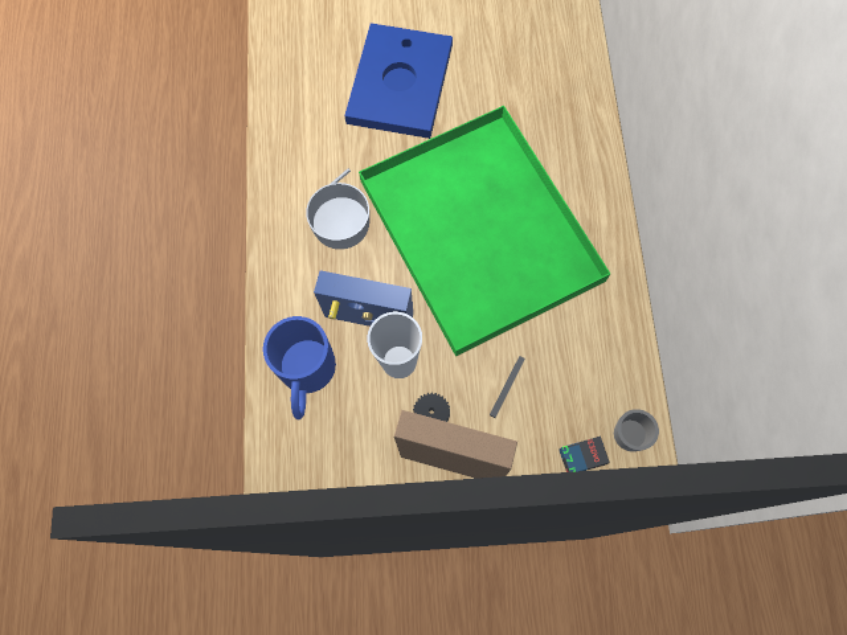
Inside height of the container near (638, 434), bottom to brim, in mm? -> 35
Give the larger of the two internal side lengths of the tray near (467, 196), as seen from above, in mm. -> 290
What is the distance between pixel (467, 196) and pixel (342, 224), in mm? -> 183
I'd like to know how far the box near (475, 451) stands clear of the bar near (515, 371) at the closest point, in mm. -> 50
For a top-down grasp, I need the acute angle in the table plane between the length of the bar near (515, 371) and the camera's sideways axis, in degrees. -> 62
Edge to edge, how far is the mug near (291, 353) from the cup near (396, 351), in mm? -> 52
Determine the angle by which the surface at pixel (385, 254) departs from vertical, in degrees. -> 90
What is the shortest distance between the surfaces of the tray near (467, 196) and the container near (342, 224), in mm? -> 10
